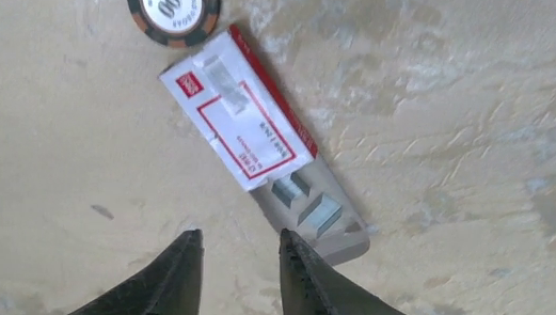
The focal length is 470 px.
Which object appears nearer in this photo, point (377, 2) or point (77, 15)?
point (377, 2)

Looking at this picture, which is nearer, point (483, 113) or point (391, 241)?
point (483, 113)

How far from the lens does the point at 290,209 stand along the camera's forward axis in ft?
0.775

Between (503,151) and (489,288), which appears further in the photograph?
(489,288)

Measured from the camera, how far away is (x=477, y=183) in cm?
21.5

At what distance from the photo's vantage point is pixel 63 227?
0.913 feet

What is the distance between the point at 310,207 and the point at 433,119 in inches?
2.79

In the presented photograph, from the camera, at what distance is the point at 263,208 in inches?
9.44

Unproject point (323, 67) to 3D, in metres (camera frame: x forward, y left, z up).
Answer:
(0.199, -0.019, 0.037)

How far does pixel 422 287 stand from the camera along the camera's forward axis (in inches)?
9.95

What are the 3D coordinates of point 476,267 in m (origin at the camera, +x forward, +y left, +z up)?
(0.239, -0.100, -0.056)

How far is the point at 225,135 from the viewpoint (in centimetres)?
21.0

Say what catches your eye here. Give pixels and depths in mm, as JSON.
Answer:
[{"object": "red-white label", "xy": [251, 129], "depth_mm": 206}]

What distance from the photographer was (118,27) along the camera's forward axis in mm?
204

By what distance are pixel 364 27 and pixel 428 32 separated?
0.024m

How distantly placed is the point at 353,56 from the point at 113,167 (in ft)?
0.454

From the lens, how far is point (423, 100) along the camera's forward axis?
199 mm

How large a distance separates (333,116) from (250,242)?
90mm
